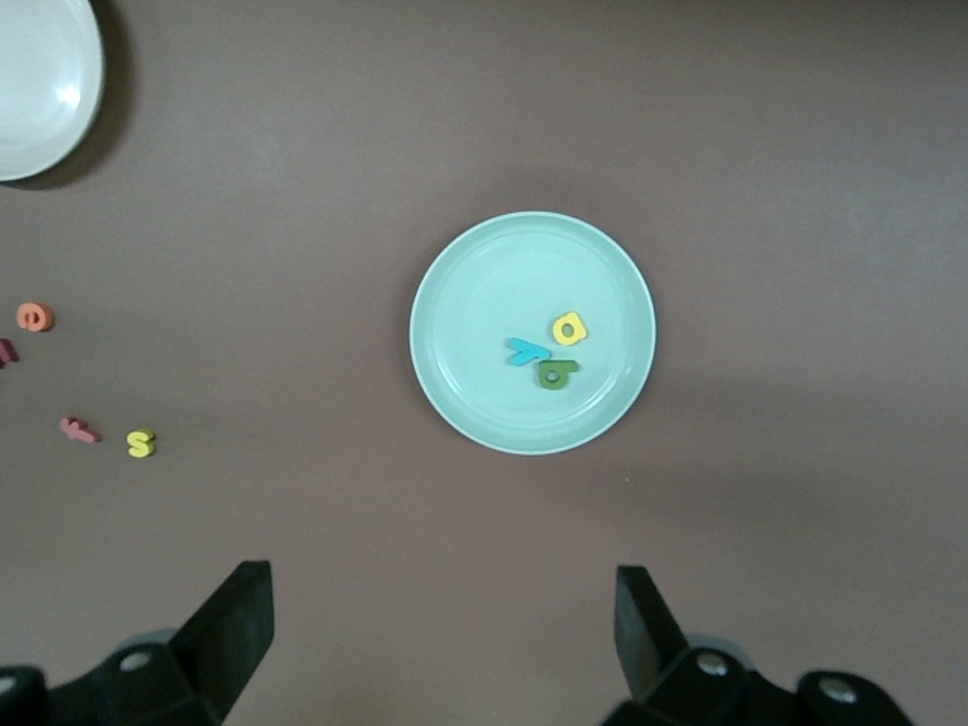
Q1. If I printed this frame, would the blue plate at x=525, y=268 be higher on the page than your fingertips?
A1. Yes.

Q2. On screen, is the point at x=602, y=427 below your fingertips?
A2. No.

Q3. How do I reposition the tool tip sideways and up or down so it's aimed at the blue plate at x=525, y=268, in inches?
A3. 1.8 in to the right and 4.0 in up, roughly.

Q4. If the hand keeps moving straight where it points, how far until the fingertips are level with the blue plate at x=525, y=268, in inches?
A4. About 13.0 in.

